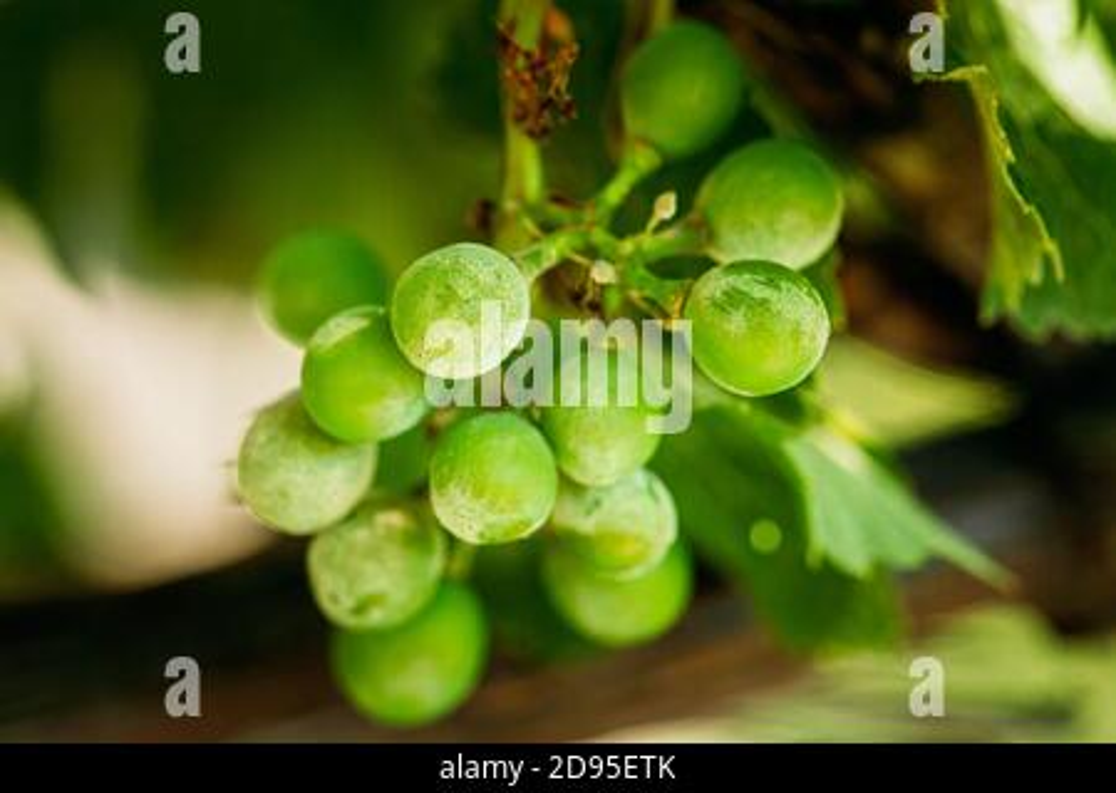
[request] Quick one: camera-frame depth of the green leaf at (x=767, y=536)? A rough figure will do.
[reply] 31 cm
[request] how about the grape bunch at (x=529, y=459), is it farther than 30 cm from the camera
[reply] no
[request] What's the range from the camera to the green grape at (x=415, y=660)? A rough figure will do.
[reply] 29 cm
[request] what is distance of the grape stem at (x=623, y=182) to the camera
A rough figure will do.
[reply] 26 cm
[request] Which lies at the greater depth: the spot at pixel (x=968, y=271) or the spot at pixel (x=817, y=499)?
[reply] the spot at pixel (x=968, y=271)
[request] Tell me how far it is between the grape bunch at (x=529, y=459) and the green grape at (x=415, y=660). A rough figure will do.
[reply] 5 cm
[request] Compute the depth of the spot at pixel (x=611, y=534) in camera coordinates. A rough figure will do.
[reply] 26 cm
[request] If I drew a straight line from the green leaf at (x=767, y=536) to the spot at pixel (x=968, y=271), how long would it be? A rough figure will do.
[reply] 6 cm
